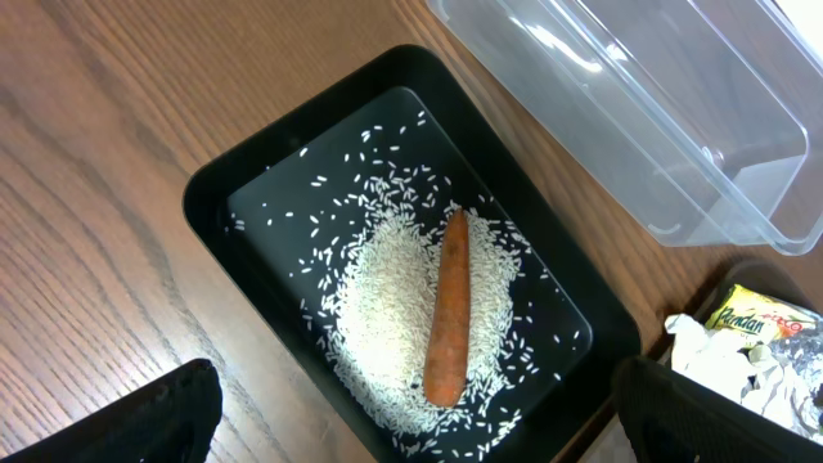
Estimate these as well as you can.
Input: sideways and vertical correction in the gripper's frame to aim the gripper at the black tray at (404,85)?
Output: Left by 0.008 metres, up by 0.034 metres.
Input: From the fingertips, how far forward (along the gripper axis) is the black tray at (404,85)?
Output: About 0.250 metres.
